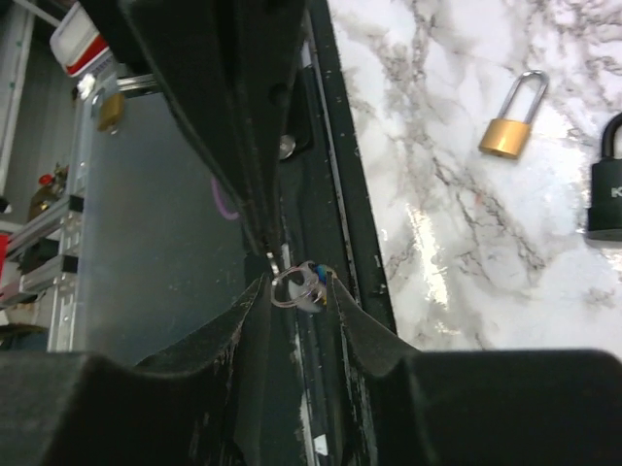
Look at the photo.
To open up the sideways distance to the black padlock at (x=605, y=211), should the arm shift right or left as seen by the wrist camera? left
Using only one horizontal arrow key, which one, left or right, walks a crosshair from the small brass padlock at (x=503, y=140) onto the black padlock at (x=605, y=211)? right
Scanning the photo from its left edge to its right, does the centre come after or before the small brass padlock at (x=503, y=140)? before
